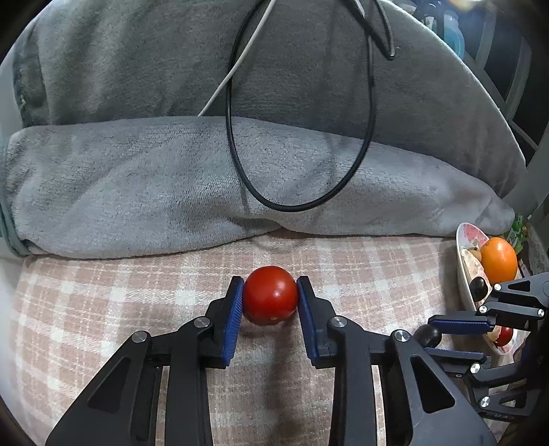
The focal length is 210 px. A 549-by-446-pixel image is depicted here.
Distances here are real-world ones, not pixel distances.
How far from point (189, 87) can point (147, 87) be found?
32mm

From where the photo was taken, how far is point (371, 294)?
0.14 m

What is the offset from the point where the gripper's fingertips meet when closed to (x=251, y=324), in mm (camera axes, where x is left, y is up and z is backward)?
(11, -23, 14)

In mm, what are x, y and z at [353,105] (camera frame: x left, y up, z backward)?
(-66, 97, -138)

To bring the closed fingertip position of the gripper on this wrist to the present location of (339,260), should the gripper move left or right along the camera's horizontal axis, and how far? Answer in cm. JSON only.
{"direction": "right", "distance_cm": 5.4}

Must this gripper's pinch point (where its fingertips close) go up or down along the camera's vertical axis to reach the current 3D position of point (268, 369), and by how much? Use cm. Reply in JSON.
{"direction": "down", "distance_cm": 4.6}

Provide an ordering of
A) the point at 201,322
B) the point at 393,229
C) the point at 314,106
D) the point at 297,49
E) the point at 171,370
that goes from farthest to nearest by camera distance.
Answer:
1. the point at 393,229
2. the point at 314,106
3. the point at 297,49
4. the point at 201,322
5. the point at 171,370

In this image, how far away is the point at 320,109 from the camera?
0.14m

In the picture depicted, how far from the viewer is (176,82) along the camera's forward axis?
0.11m

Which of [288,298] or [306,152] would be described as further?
[306,152]

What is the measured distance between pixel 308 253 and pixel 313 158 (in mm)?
69

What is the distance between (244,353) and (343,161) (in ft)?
0.45

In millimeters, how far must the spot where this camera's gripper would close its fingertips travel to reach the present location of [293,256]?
31

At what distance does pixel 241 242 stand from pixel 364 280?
100 millimetres

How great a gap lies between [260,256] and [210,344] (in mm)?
83

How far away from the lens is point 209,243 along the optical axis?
140mm

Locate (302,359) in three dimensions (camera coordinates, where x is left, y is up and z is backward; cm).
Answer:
(-1.9, -7.9, -10.8)

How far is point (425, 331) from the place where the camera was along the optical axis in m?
0.11

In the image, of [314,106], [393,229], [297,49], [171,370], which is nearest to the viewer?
[171,370]

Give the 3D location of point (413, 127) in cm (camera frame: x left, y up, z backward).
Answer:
(-13.7, 9.7, -15.3)

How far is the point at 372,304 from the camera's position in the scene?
138mm

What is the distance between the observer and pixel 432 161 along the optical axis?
168mm

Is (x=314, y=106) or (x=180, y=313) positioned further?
(x=314, y=106)

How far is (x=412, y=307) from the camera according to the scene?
0.462ft

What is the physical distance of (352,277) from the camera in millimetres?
151

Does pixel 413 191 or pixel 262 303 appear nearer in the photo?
pixel 262 303

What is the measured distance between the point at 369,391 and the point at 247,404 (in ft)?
0.25
